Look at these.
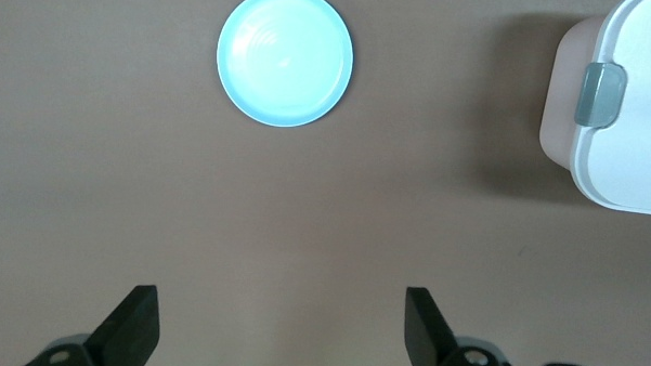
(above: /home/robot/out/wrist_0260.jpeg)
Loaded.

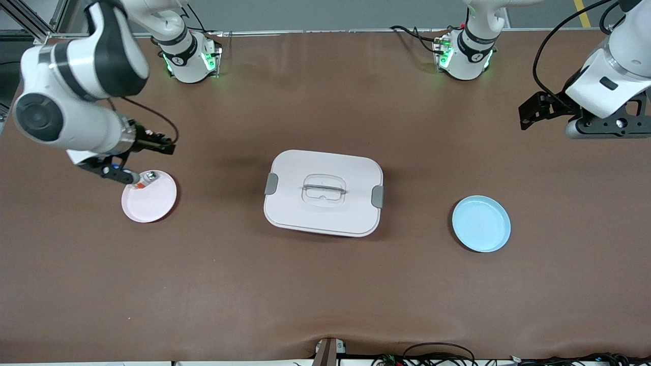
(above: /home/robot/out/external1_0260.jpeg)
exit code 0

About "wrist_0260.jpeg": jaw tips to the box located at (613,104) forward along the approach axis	26.6 cm
